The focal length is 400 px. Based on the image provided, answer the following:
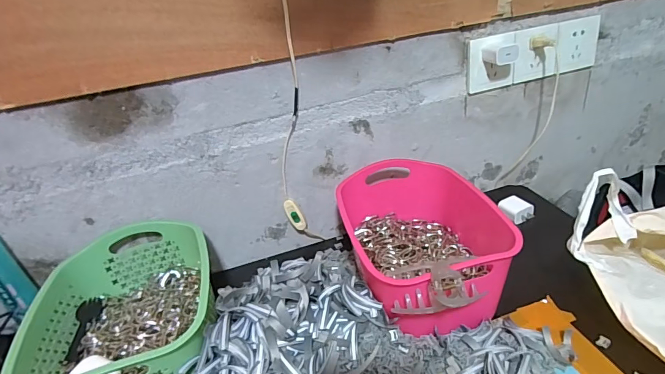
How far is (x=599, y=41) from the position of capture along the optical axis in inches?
27.08

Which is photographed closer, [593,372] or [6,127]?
[593,372]

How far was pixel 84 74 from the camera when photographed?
502 millimetres

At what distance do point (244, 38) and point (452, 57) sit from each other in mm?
322

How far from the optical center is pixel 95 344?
1.688 feet

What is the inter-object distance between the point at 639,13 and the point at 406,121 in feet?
1.572

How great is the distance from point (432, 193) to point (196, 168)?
369mm

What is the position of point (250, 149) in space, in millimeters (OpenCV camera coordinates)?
(-120, -56, 618)

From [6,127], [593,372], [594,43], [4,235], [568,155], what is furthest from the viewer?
[568,155]

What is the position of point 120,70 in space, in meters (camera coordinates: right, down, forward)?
(-0.251, -0.140, 0.511)

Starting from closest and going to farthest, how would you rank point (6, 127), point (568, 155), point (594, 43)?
point (6, 127) → point (594, 43) → point (568, 155)

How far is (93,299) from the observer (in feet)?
1.938

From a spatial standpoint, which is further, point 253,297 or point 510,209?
point 510,209

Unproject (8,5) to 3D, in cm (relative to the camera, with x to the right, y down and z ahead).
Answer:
(-32.9, -18.6, 45.1)

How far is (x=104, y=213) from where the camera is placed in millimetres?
607

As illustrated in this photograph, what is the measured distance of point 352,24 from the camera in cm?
56.0

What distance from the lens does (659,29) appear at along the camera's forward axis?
713 millimetres

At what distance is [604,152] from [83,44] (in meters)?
0.936

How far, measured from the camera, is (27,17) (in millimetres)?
459

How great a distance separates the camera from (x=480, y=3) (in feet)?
1.926

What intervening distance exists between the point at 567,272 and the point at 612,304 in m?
0.128

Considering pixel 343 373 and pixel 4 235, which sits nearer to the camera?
pixel 343 373

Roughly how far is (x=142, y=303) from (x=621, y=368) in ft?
1.970
